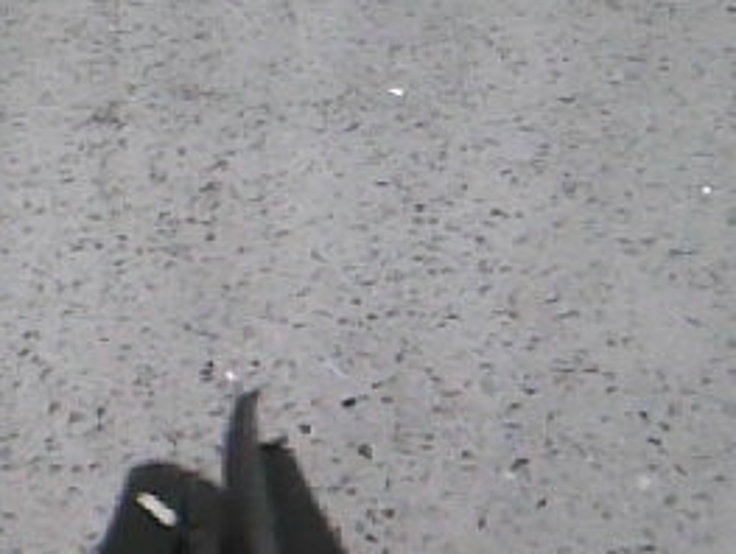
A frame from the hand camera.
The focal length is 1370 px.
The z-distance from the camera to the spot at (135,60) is 317 mm.
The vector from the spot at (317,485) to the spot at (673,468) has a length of 54 mm.
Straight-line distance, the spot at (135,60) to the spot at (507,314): 119 mm.
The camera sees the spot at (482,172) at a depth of 288 mm.
